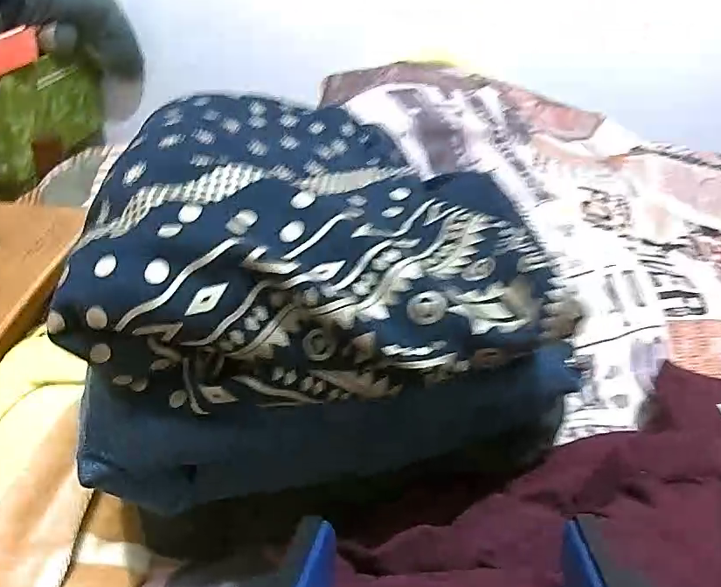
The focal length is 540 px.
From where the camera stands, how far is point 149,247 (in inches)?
6.91

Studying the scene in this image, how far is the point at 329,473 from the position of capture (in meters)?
0.244

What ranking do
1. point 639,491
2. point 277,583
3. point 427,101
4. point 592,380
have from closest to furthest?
point 277,583
point 639,491
point 592,380
point 427,101

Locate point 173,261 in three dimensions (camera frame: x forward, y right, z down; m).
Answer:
(0.174, -0.063, -0.013)

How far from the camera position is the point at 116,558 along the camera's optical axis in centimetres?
26.8

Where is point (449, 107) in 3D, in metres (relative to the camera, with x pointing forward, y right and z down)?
(0.639, 0.103, -0.236)

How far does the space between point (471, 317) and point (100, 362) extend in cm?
13.4

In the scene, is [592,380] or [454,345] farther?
[592,380]

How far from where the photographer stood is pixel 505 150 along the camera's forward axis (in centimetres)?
63.5

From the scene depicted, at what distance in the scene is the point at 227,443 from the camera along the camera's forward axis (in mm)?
209

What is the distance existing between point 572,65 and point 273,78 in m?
0.813

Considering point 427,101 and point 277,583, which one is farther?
point 427,101

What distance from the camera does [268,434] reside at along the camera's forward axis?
0.699ft

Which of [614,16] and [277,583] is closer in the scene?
[277,583]

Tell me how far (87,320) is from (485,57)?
1.387 metres

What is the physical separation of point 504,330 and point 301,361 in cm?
7.4

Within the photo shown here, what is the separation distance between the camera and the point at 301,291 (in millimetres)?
180

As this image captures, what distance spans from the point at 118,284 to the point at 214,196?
54 millimetres

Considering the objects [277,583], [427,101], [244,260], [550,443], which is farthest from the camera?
[427,101]

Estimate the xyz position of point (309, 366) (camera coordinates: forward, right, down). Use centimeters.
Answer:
(19.7, -1.9, 2.6)

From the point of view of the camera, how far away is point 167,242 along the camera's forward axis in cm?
17.7

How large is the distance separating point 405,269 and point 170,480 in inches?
5.57

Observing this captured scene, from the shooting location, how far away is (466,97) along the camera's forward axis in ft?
2.195
